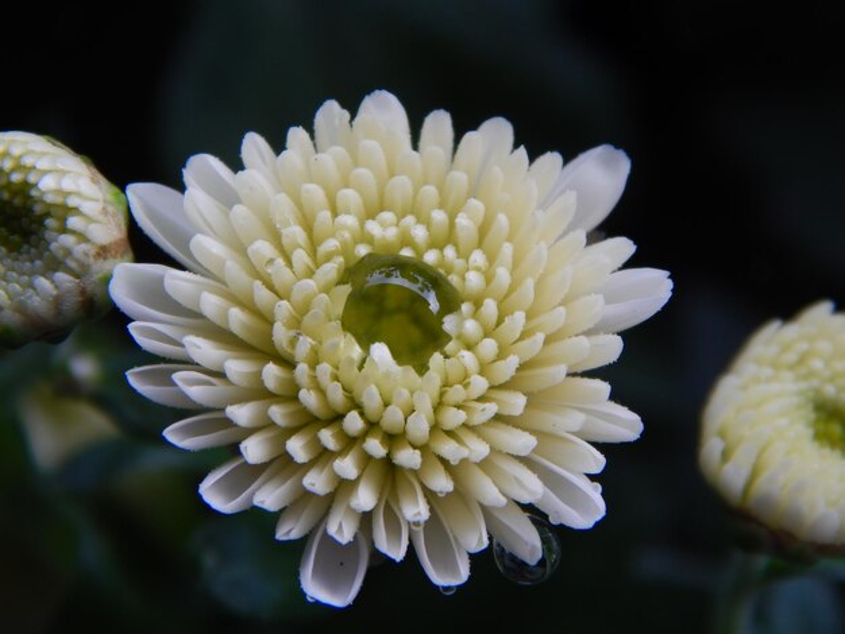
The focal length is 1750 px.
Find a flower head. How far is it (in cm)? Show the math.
Pixel: (390, 335)
Endpoints: (115, 278), (637, 420)
Size in the image = √((637 - 115)² + (420 - 278)²) = 541 px
True size ≈ 3.4 cm
Depth = focal length · true size / size in the image = 1750 · 3.4 / 541 = 11.0 cm
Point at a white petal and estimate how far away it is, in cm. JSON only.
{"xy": [213, 389], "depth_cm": 10.6}
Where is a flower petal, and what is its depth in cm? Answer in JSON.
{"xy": [334, 568], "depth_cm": 10.6}
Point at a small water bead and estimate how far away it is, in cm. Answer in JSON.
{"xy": [398, 306], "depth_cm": 11.0}
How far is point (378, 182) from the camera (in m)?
0.116
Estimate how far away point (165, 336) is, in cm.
10.9
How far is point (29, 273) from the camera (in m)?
0.113
